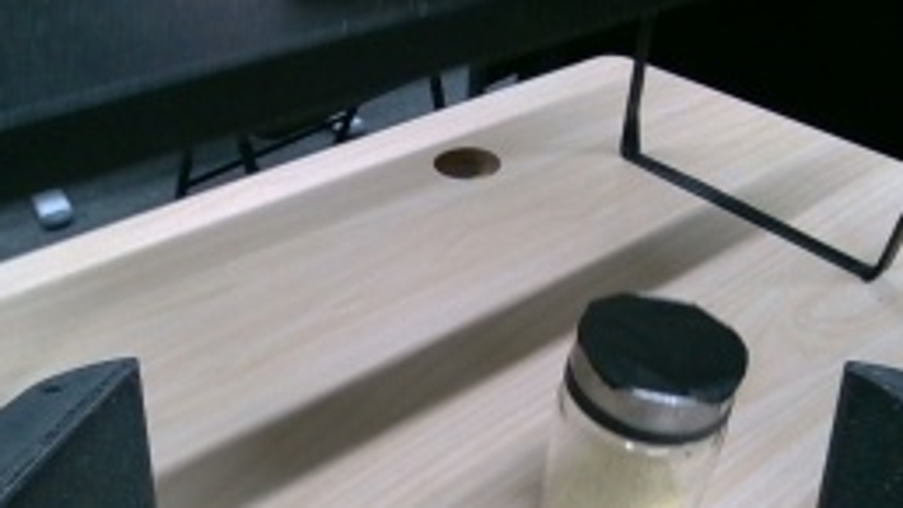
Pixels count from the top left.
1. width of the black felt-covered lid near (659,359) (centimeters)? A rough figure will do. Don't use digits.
Five centimetres.
